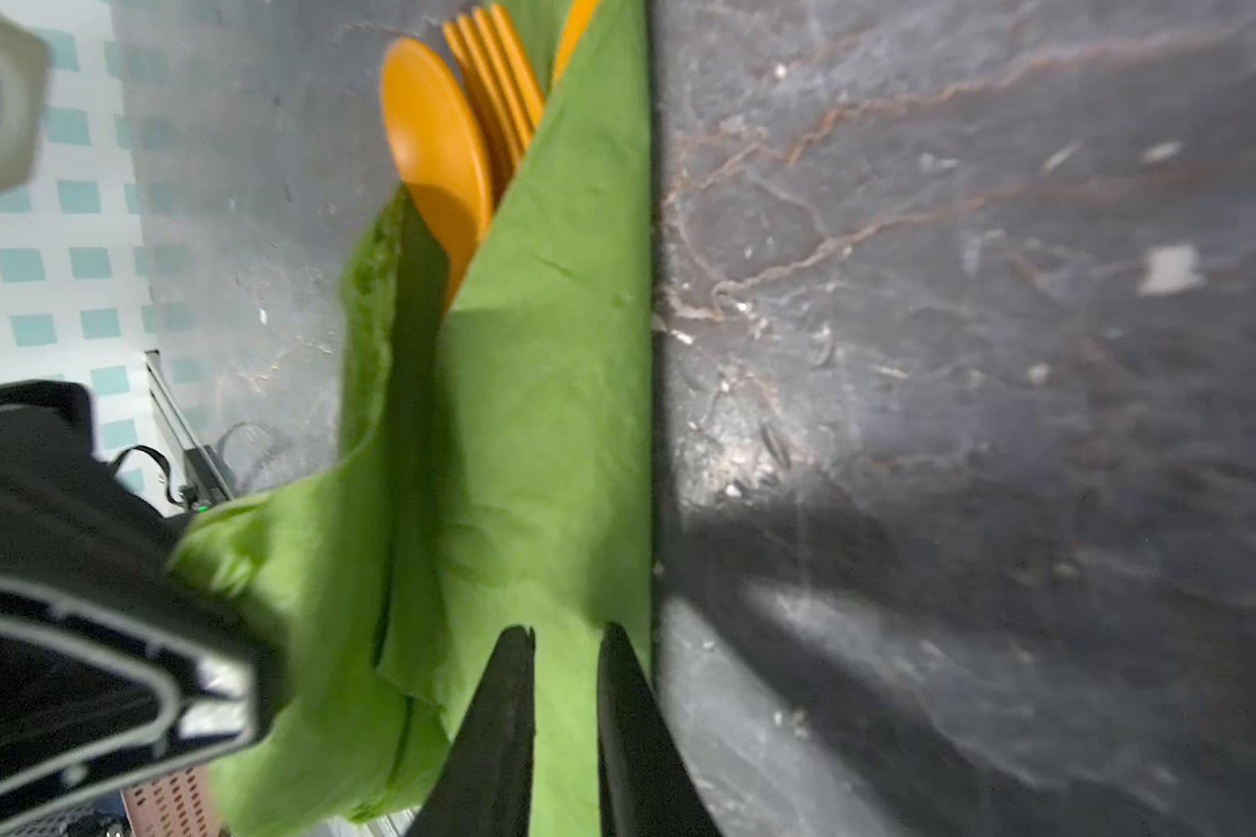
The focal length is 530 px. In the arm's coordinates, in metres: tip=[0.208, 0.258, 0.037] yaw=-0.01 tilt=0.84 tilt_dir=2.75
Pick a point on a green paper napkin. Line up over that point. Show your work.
Green paper napkin: pixel (475, 521)
Where the gripper would land: (638, 607)
Offset right in the image ≈ -0.031 m
Offset up in the image ≈ 0.014 m
Image right, in the arm's axes = (cos(yaw), sin(yaw)) = (cos(-0.01), sin(-0.01)) = (1.000, -0.010)
Image up, in the arm's axes = (-sin(yaw), cos(yaw)) = (0.010, 1.000)
Move = offset right * image right + offset up * image up = -0.031 * (1.000, -0.010) + 0.014 * (0.010, 1.000) = (-0.031, 0.014) m
Goal = tip + move = (0.208, 0.258) + (-0.031, 0.014) = (0.177, 0.272) m
Length of the move = sqrt((-0.031)^2 + 0.014^2) = 0.034 m
Lined up already (within 0.02 m)? 0.034 >= 0.02, so no
